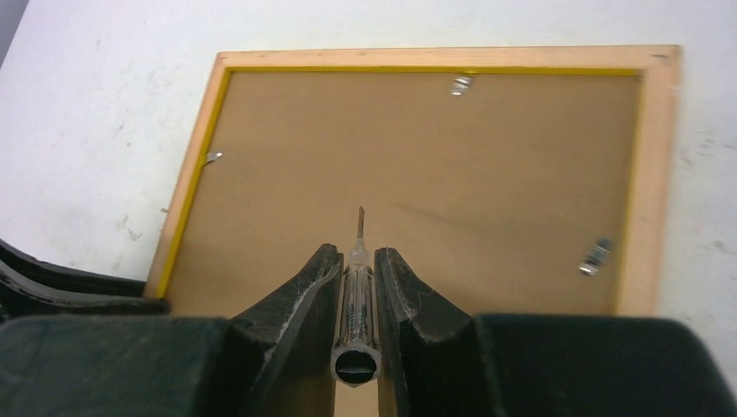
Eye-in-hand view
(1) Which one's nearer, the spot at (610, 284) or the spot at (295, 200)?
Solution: spot at (610, 284)
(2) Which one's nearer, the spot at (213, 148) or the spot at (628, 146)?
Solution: spot at (628, 146)
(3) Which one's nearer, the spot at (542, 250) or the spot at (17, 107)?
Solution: spot at (542, 250)
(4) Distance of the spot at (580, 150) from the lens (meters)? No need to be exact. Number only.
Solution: 0.22
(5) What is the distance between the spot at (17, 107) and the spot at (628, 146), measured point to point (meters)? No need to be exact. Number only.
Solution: 0.65
